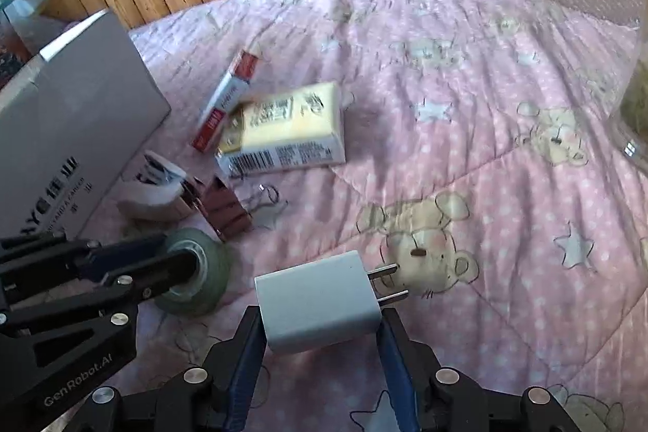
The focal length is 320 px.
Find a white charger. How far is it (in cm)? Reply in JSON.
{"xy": [319, 303], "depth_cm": 11.2}
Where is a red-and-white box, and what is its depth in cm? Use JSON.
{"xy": [235, 80], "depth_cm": 17.0}
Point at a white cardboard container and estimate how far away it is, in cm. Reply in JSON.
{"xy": [62, 130], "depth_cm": 16.7}
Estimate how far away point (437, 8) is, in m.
0.280
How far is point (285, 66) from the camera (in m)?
0.256
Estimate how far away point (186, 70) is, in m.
0.304
